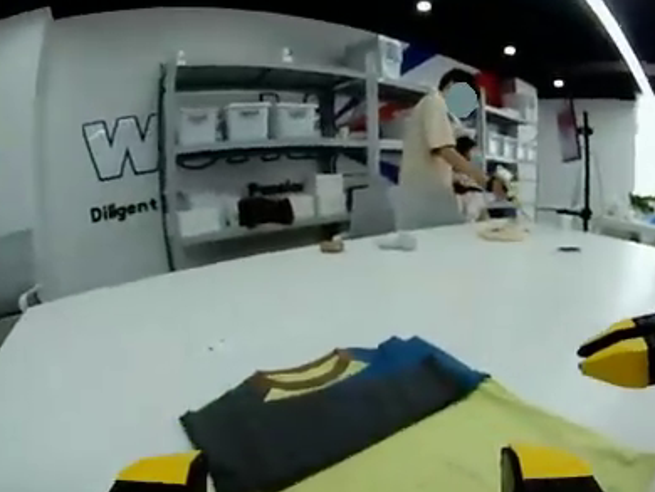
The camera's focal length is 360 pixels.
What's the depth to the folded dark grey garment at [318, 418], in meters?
Around 0.342 meters.
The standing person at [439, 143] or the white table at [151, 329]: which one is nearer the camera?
The white table, it seems.
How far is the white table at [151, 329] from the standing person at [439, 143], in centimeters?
Straight line: 148.3 centimeters.
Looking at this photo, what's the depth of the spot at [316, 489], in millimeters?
250 millimeters from the camera.
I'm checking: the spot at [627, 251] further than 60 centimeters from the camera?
Yes.
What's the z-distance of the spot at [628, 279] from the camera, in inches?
Roughly 29.5 inches.
